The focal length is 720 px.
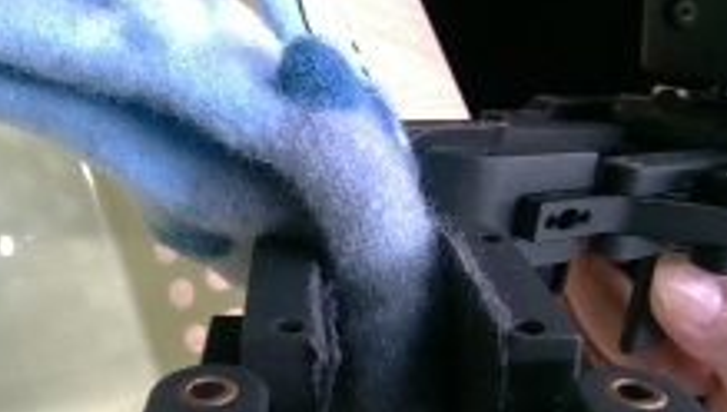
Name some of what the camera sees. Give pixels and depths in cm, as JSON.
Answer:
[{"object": "puppet", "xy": [111, 68], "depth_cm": 8.4}]

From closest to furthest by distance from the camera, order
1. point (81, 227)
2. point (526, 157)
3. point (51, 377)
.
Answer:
point (526, 157), point (51, 377), point (81, 227)

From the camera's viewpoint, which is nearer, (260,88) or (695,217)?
(260,88)

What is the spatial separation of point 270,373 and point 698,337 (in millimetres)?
160

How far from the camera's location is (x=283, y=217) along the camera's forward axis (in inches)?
3.55

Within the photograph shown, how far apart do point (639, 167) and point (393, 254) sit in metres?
0.102

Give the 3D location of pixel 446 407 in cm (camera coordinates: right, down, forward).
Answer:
(1.0, 2.4, 8.6)

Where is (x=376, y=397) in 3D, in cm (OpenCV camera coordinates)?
(0.1, 2.2, 8.4)

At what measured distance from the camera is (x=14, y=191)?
0.211m

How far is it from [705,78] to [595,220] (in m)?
0.076

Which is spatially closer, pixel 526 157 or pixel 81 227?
pixel 526 157

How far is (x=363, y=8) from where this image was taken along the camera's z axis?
1.869 feet

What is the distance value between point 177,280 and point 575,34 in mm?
1137

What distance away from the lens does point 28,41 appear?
0.080 m

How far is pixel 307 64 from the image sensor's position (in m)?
0.085

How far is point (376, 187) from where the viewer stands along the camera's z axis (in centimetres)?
8.3

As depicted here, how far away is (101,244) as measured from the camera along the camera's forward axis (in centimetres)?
23.2

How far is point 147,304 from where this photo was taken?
0.755ft
